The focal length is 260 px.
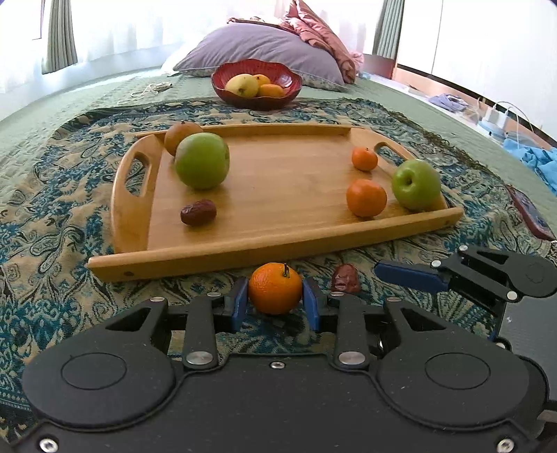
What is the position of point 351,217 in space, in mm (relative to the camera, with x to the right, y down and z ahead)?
(73, -2, 249)

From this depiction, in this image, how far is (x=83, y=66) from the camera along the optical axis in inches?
43.30

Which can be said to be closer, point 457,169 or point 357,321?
point 357,321

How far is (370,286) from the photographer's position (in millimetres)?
190

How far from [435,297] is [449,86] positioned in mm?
1442

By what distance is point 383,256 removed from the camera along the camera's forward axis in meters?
0.220

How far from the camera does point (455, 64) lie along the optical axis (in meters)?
0.957

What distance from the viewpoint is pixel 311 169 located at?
1.032 feet

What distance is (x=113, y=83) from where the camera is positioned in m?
0.922

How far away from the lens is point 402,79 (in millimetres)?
1445

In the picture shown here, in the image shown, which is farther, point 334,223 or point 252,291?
point 334,223

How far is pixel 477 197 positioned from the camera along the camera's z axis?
331 millimetres

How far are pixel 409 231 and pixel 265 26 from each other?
1092mm

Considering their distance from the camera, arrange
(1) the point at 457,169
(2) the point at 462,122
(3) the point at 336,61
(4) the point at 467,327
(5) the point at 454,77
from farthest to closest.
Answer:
(5) the point at 454,77 → (3) the point at 336,61 → (2) the point at 462,122 → (1) the point at 457,169 → (4) the point at 467,327

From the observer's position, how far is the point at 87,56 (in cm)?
106.8

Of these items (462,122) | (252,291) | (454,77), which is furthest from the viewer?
(454,77)

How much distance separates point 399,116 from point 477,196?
413 mm

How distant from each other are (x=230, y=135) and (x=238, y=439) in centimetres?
37.9

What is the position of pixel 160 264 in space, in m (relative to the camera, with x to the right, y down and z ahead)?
(-0.081, 0.031, 0.166)

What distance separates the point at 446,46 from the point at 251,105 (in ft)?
4.296

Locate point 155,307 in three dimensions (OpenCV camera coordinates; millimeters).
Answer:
(-45, 33, 85)

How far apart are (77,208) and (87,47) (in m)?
1.660

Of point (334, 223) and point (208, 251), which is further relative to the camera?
point (334, 223)
